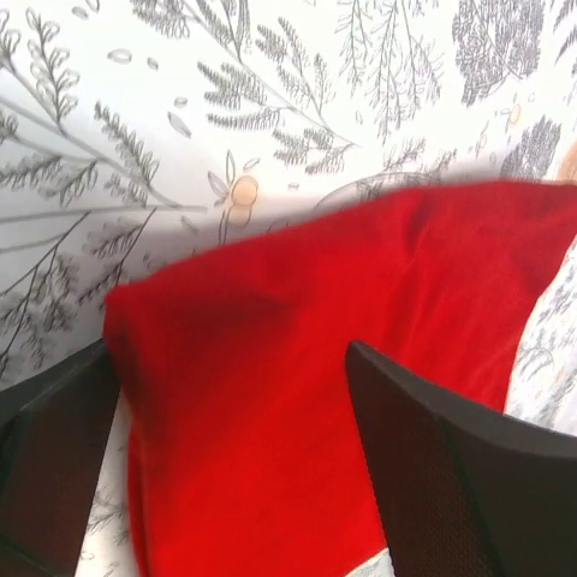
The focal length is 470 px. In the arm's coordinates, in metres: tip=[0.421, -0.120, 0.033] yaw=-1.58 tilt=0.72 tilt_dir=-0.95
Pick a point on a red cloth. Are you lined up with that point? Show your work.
Red cloth: at (249, 483)
Going straight down, the gripper lands at: (225, 346)
Error right in the picture ≈ 0.010 m
Error up in the picture ≈ -0.066 m
Picture right, in the arm's axes = (cos(yaw), sin(yaw)) = (cos(-1.58), sin(-1.58)) = (-0.009, -1.000)
Picture up, in the arm's axes = (-sin(yaw), cos(yaw)) = (1.000, -0.009)
Move = error right · picture right + error up · picture up = 0.010 · (-0.009, -1.000) + (-0.066) · (1.000, -0.009) = (-0.066, -0.009) m
New position = tip + move = (0.421, -0.120) + (-0.066, -0.009) = (0.355, -0.129) m
Distance to move = √((-0.066)² + (-0.009)²) = 0.067 m
Lined up (within 0.02 m)? 0.067 ≥ 0.02, so no
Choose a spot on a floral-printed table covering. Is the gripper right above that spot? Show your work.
Floral-printed table covering: at (57, 149)
Going straight down, the gripper lands at: (225, 346)
Error right in the picture ≈ -0.037 m
Error up in the picture ≈ 0.063 m
Picture right, in the arm's axes = (cos(yaw), sin(yaw)) = (cos(-1.58), sin(-1.58)) = (-0.009, -1.000)
Picture up, in the arm's axes = (-sin(yaw), cos(yaw)) = (1.000, -0.009)
Move = error right · picture right + error up · picture up = -0.037 · (-0.009, -1.000) + 0.063 · (1.000, -0.009) = (0.063, 0.036) m
New position = tip + move = (0.421, -0.120) + (0.063, 0.036) = (0.484, -0.084) m
Distance to move = √(0.063² + 0.036²) = 0.073 m
Lined up (within 0.02 m)? 0.073 ≥ 0.02, so no
